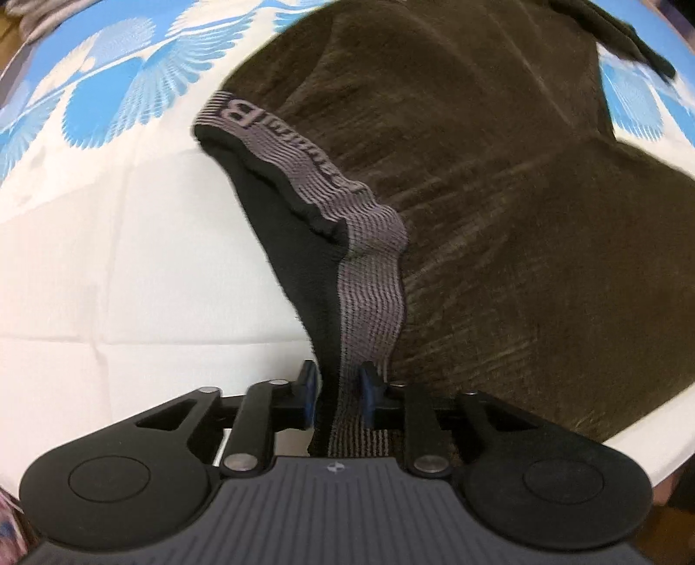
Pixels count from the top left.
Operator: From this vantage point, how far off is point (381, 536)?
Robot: approximately 4.1 centimeters
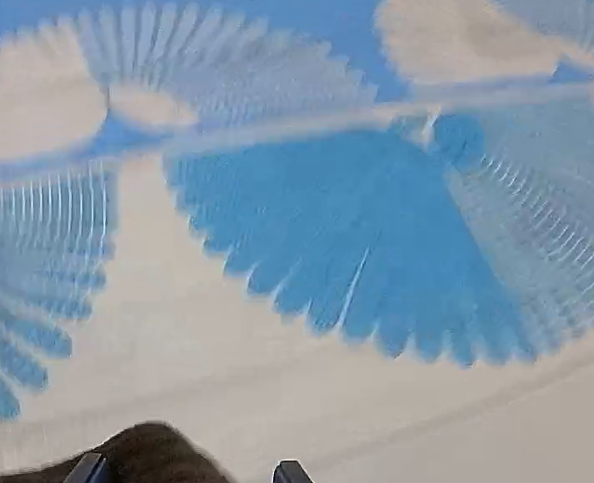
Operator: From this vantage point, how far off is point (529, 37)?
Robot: approximately 46.8 centimeters
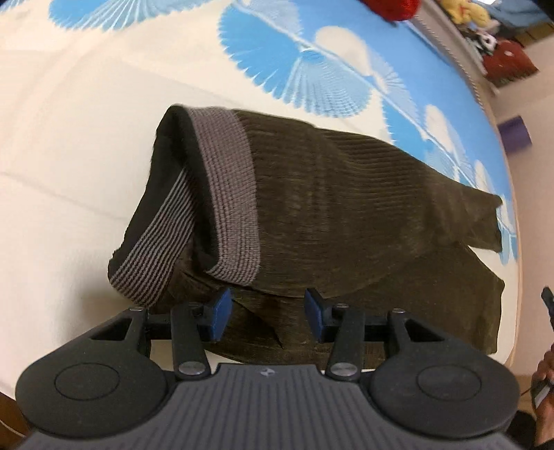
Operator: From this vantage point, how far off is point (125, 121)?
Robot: approximately 18.7 centimeters
